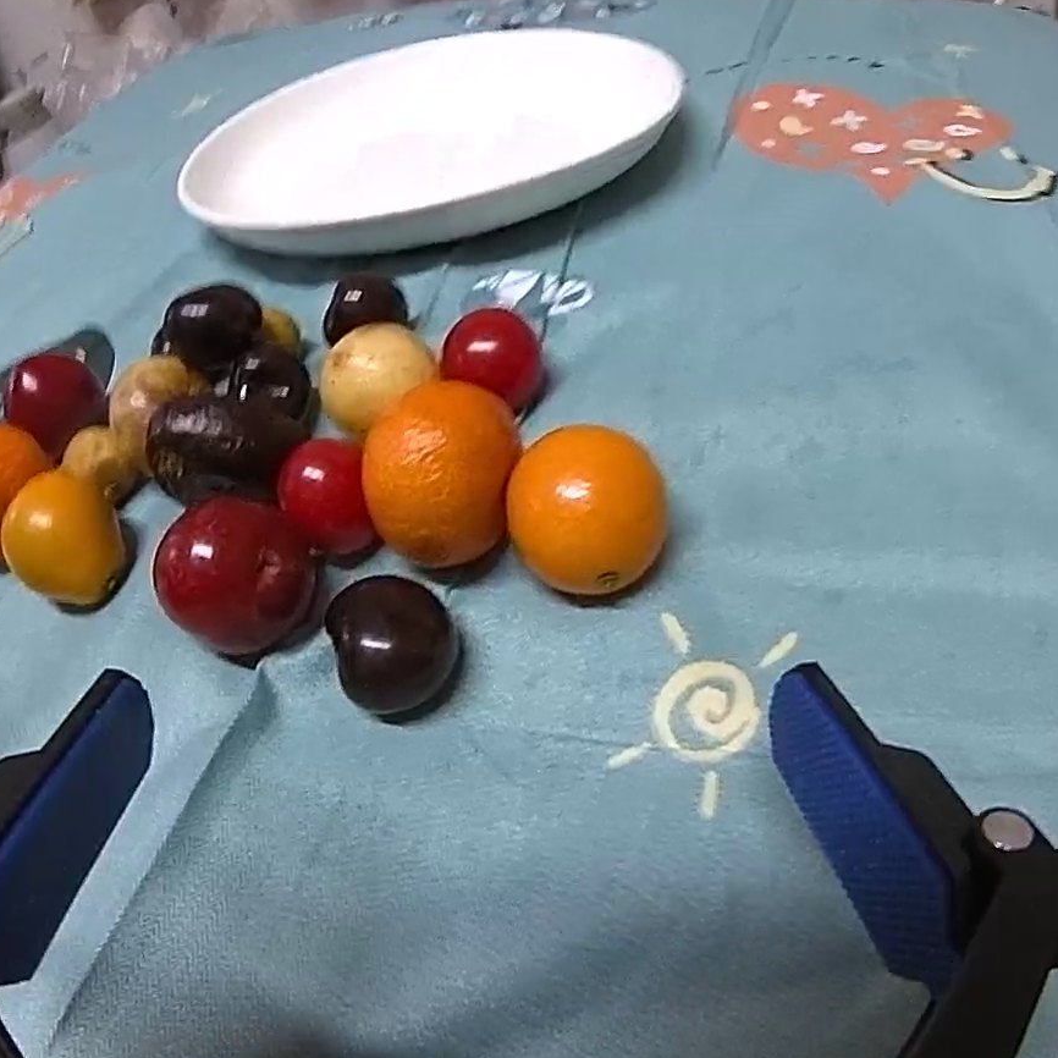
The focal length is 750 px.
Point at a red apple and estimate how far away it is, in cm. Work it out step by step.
Location: (232, 565)
Edge pixels: (167, 531), (306, 616)
Size in the image = √((306 − 167)² + (616 − 531)²) = 163 px
Actual size ≈ 3.9 cm
Depth = focal length × actual size ÷ size in the image = 750 × 3.9 ÷ 163 = 17.9 cm
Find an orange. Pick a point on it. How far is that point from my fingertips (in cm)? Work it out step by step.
Where the fingertips would meet: at (471, 669), depth ≈ 12.9 cm
Orange: at (444, 448), depth ≈ 16.9 cm
Ahead = object depth − fingertip depth = 16.9 − 12.9 = 4.0 cm
Right of the fingertips ≈ -0.6 cm
Down from the fingertips ≈ -3.9 cm
Total distance = √(ahead² + right² + down²) = √(4.0² + (-0.6)² + (-3.9)²) = 5.6 cm
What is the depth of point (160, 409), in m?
0.196
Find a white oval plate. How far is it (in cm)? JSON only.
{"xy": [444, 139], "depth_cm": 37.7}
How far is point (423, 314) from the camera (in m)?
0.264
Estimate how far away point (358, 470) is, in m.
0.191
